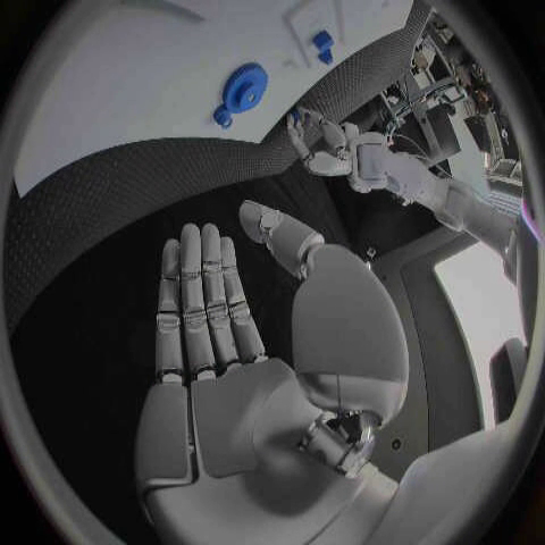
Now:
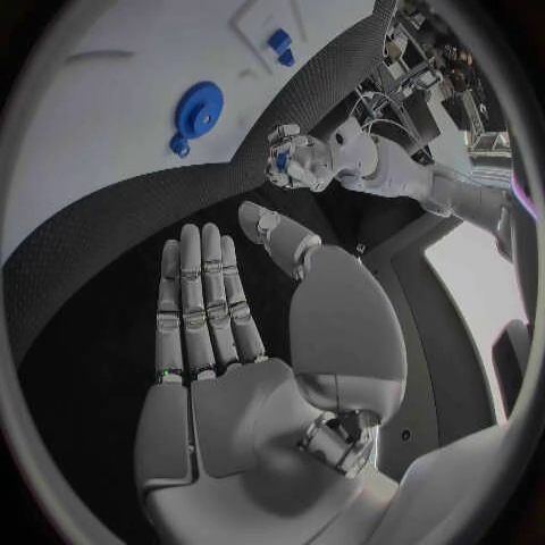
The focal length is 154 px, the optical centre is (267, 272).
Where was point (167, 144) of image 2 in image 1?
[211, 114]
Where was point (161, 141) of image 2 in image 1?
[206, 110]
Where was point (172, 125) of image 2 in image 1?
[219, 96]
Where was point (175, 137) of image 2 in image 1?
[220, 108]
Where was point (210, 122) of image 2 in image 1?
[254, 100]
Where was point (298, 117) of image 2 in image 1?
[326, 111]
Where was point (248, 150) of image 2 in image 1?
[277, 135]
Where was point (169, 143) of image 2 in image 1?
[213, 113]
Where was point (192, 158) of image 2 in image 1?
[232, 131]
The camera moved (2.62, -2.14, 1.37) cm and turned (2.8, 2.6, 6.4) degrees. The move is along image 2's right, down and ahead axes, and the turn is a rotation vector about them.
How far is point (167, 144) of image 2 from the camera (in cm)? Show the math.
Same point in image 1: (211, 114)
Lens distortion: too large to triangulate
Depth ~ 13.7 cm
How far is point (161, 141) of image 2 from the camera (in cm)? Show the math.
Same point in image 1: (206, 110)
Lens distortion: too large to triangulate
Depth ~ 12.6 cm
